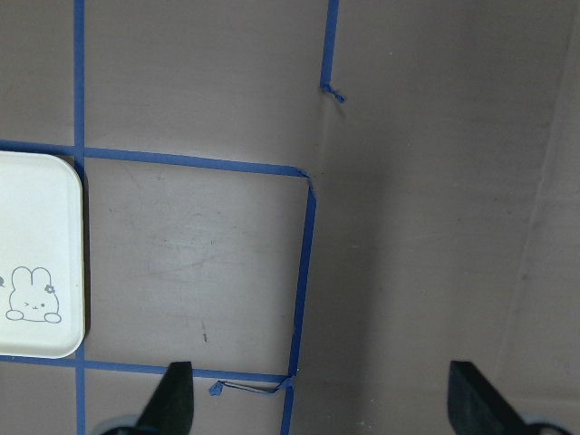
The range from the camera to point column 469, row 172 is 43.9 cm.
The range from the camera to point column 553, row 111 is 42.8 cm.
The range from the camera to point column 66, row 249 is 44.4 cm.
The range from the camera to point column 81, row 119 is 41.9 cm.
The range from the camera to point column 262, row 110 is 42.1 cm.
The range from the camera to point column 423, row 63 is 41.5 cm.
